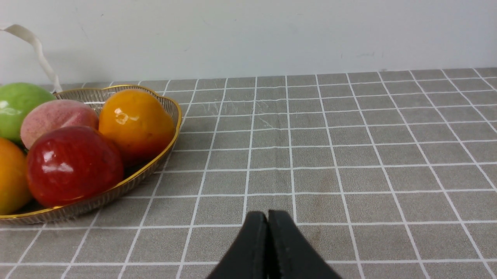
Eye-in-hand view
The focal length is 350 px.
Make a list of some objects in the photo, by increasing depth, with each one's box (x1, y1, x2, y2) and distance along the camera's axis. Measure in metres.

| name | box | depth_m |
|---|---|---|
| red apple | [27, 126, 124, 207] | 0.287 |
| metal wire basket | [0, 85, 182, 224] | 0.288 |
| orange fruit | [0, 138, 32, 215] | 0.315 |
| pink fruit | [20, 100, 99, 149] | 0.349 |
| orange fruit | [99, 89, 176, 167] | 0.350 |
| green apple | [0, 83, 56, 145] | 0.379 |

